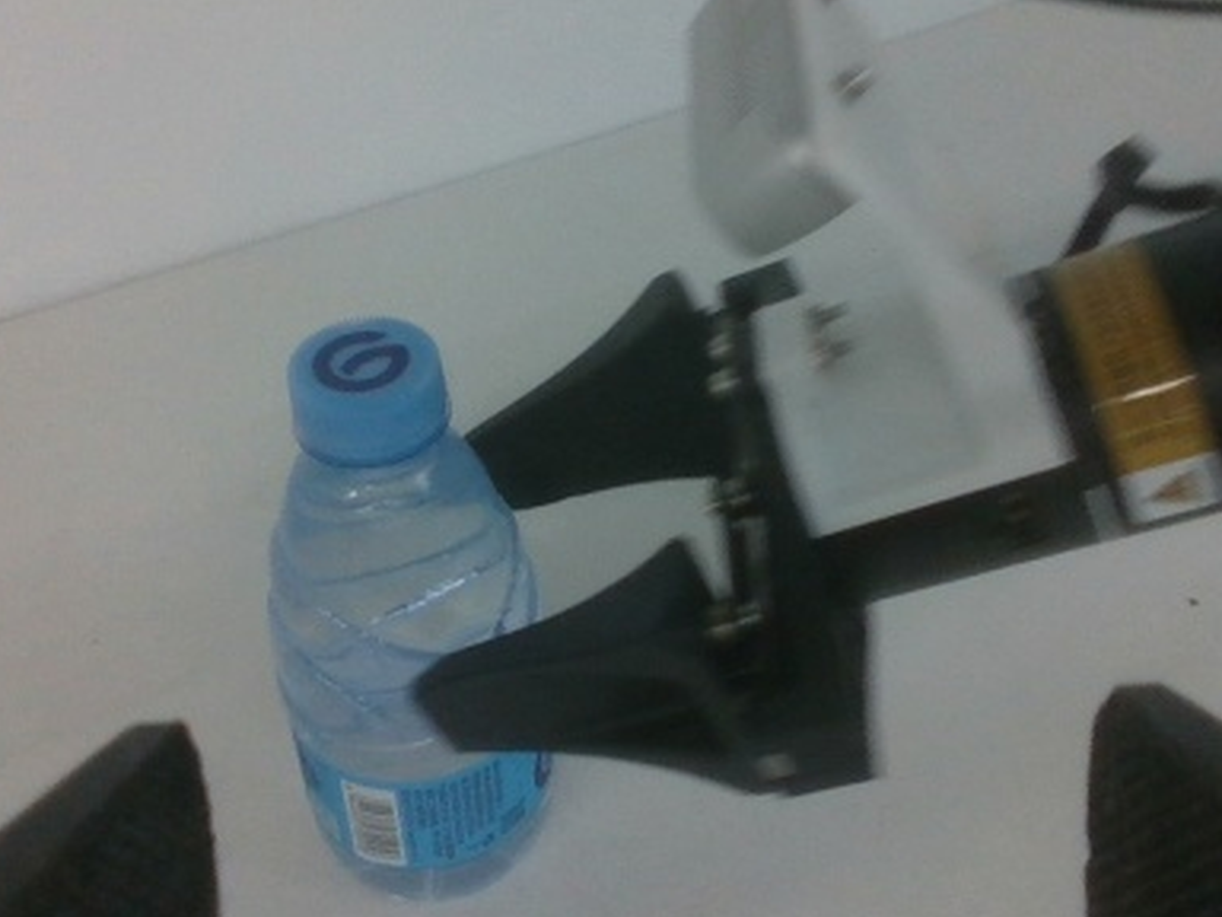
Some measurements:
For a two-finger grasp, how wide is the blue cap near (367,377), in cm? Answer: approximately 3.0 cm
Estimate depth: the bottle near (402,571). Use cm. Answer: approximately 30.8 cm
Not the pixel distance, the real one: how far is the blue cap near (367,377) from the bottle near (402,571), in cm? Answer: approximately 4.4 cm
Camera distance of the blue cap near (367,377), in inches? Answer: approximately 11.5 in
